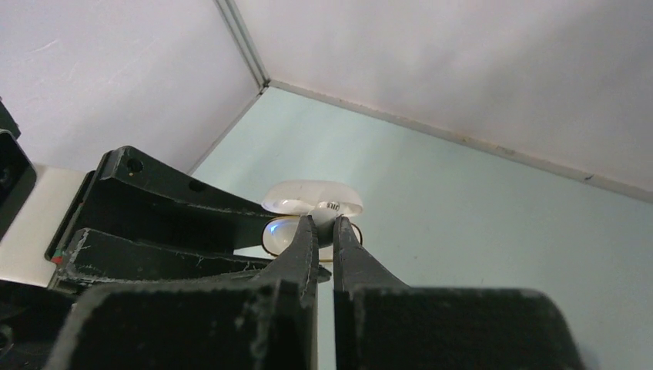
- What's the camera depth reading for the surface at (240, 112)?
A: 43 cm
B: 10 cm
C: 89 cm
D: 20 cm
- C
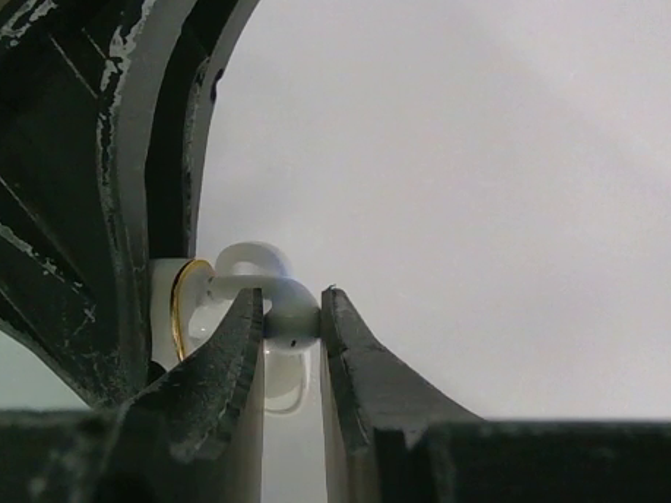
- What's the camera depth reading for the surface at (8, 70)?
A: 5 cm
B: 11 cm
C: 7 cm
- B
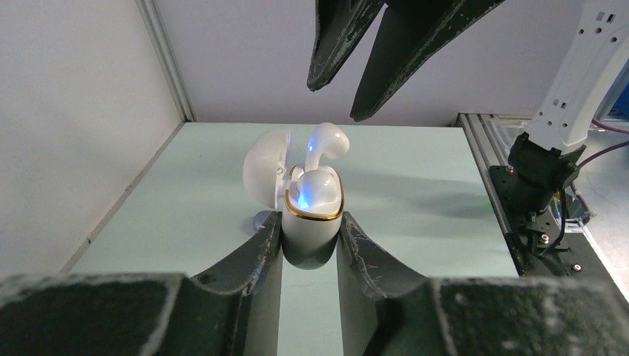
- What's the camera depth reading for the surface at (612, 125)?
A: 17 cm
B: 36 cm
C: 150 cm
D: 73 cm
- D
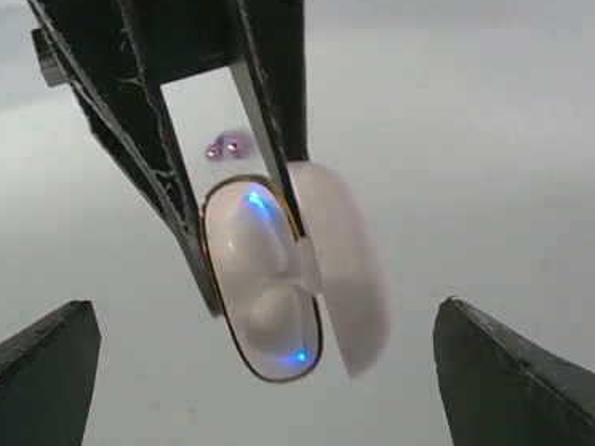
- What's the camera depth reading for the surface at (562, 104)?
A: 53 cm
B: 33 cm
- A
